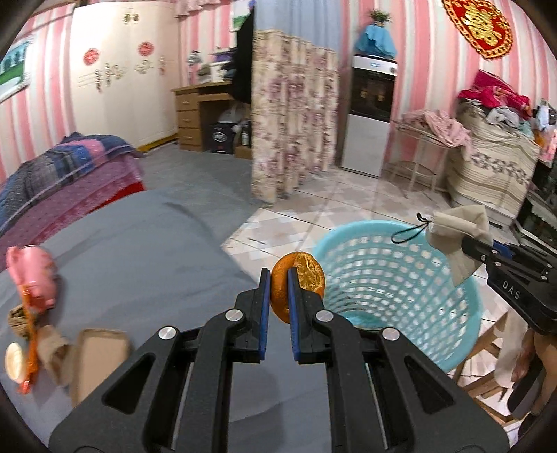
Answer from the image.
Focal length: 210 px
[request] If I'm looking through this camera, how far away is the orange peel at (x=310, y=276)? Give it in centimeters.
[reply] It's 12.1 centimeters away.
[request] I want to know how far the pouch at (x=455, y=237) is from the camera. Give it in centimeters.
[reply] Depth: 16.4 centimeters.
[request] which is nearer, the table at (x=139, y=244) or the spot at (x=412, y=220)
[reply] Pretty sure it's the table at (x=139, y=244).
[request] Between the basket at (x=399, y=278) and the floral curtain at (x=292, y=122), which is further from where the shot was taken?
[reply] My answer is the floral curtain.
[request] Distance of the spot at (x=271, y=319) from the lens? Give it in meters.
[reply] 0.196 meters from the camera.
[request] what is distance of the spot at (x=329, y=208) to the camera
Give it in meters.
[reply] I'd say 1.276 meters.
